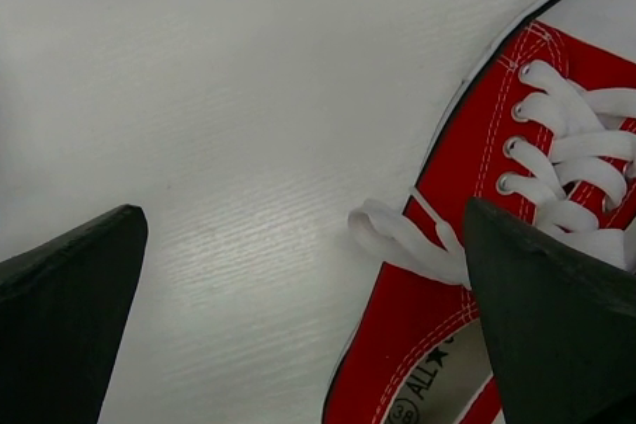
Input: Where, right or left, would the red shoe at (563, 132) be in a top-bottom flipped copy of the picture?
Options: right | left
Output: right
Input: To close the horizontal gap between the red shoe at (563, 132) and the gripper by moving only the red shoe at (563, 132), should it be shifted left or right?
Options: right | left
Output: left
